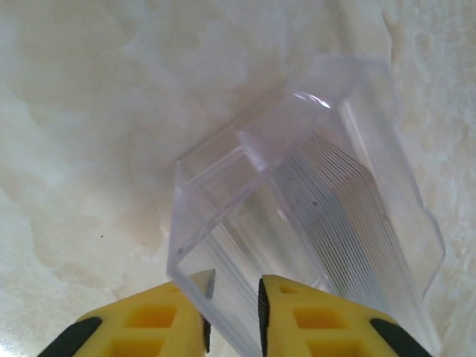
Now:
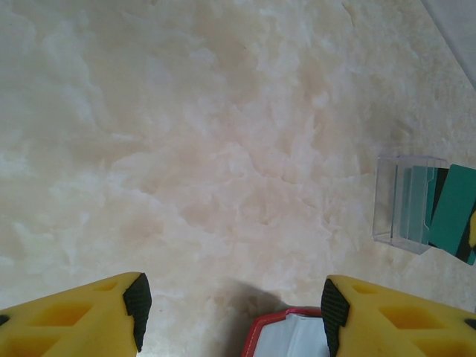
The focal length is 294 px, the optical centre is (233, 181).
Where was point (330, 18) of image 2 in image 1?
[348, 26]
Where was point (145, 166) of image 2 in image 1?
out of view
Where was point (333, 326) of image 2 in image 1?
on the gripper
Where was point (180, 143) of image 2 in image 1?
out of view
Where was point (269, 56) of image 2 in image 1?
[169, 36]
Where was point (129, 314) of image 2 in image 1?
on the gripper
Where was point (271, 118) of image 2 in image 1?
[128, 165]
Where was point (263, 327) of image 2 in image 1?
out of view
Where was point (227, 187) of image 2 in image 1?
out of view
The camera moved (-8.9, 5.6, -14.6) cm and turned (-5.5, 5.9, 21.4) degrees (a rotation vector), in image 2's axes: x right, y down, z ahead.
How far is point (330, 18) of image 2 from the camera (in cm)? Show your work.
Match in image 1: (348, 26)
Lens distortion: small
Corrected for the turn = (348, 26) rotated by (5.5, -5.9, -21.4) degrees = (250, -35)
Disparity in x = 250 - 330 = -80 px
Pixels from centre = 250 - 233 = 17 px
Depth = (focal length * move right - pixels from centre * move ahead) / disparity = (294 * (-8.9) - 17 * (-14.6)) / (-80) = (-2616.6 - (-248.2)) / (-80) = -2368.4 / (-80) = 29.6 cm
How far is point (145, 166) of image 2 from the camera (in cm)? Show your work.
Match in image 1: out of view, so can't triangulate
Estimated depth ~ 19.8 cm
